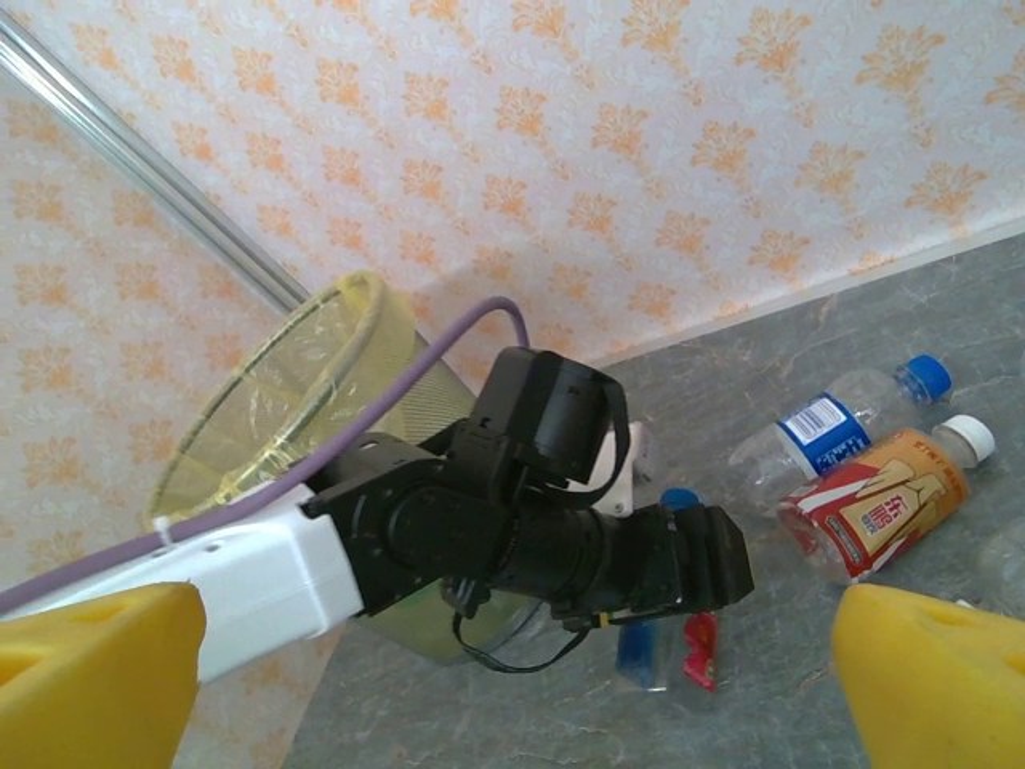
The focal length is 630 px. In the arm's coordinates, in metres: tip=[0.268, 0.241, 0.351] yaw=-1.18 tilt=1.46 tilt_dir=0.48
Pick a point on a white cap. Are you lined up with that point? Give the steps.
White cap: at (966, 425)
Going straight down, the gripper lands: below the image
Gap right in the image: about 0.119 m
Gap up in the image: about 0.247 m
Image right, in the arm's axes = (cos(yaw), sin(yaw)) = (cos(-1.18), sin(-1.18)) = (0.381, -0.925)
Image up, in the arm's axes = (-sin(yaw), cos(yaw)) = (0.925, 0.381)
Move = gap right * image right + gap up * image up = 0.119 * (0.381, -0.925) + 0.247 * (0.925, 0.381) = (0.274, -0.016) m
Goal = tip + move = (0.268, 0.241) + (0.274, -0.016) = (0.542, 0.225) m
Length of the move = sqrt(0.274^2 + (-0.016)^2) = 0.274 m
Lined up (within 0.02 m)? 0.274 >= 0.02, so no
